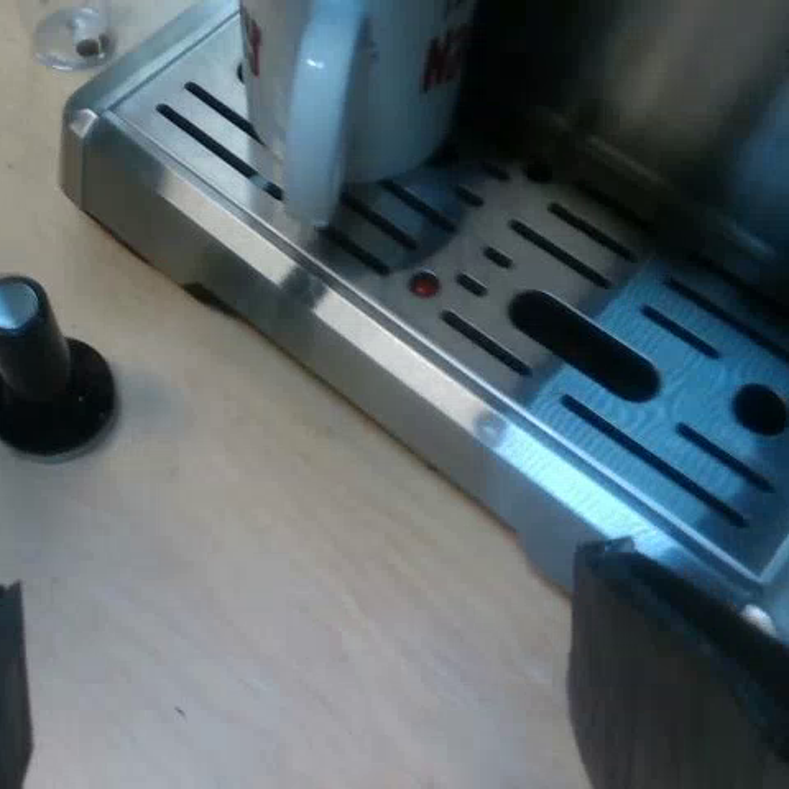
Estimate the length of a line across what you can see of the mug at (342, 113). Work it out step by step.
Real size ~ 7.4 cm
Endpoints: (249, 113), (452, 113)
Apparent size = 452 - 249 = 203 px
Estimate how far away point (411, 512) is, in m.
0.37
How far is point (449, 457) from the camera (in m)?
0.35
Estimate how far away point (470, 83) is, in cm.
39.6
